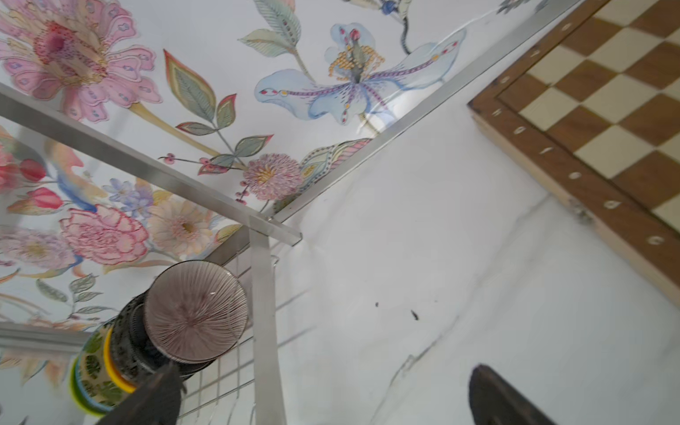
distance camera the point at (151,187)
No need to be exact. Answer in a sentence.
Answer: The image puts the point at (151,187) at a depth of 42 cm.
Which is further into the scene, the point at (78,316) or the point at (623,319)? Answer in a sentence.
Answer: Of the two, the point at (78,316) and the point at (623,319), the farther is the point at (78,316).
Depth-wise, the point at (308,114) or the point at (651,27): which comes first? Answer in a sentence.
Answer: Comparing how far the point at (308,114) and the point at (651,27) are from the camera, the nearer is the point at (651,27).
Say the depth of the chessboard at (643,113). No need to be exact. Answer in a sentence.
Answer: The depth of the chessboard at (643,113) is 19 cm.
Tell me the distance from the camera to the point at (231,161). No need to be exact. Answer in a sentence.
Answer: The distance between the lens and the point at (231,161) is 41 cm.
